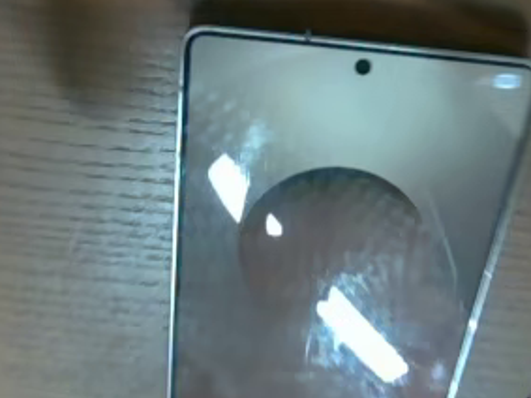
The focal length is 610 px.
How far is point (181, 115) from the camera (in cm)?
13.9
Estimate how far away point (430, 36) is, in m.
0.137
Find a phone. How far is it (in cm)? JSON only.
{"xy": [351, 137], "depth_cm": 13.8}
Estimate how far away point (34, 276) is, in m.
0.167
